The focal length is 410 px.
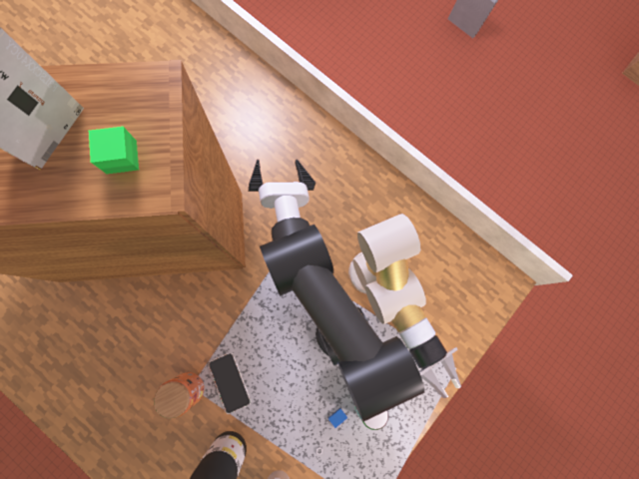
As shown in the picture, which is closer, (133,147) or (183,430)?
(133,147)

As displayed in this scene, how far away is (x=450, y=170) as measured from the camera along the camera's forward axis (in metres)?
2.101

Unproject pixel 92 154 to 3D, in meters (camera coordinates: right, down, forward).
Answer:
(-0.269, -0.101, 0.484)

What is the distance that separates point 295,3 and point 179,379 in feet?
6.811

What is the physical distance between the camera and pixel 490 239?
3.750ft

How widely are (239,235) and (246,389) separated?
15.75 inches

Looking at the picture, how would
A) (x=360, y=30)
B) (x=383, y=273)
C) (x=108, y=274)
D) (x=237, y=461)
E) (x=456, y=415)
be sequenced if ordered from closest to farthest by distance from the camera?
(x=383, y=273), (x=237, y=461), (x=108, y=274), (x=456, y=415), (x=360, y=30)

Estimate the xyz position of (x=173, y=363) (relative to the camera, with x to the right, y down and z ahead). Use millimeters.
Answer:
(-382, 325, 1067)

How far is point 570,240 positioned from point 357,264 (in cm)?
159.7

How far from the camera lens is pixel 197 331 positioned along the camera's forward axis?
108.5cm

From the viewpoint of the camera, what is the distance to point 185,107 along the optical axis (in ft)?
1.840

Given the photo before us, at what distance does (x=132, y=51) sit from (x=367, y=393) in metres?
1.183

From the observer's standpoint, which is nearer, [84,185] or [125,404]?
[84,185]

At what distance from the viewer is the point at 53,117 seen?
49.6 cm

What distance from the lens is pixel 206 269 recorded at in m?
1.080

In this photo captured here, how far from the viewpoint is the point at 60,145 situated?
20.70 inches

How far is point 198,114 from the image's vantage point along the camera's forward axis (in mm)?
643
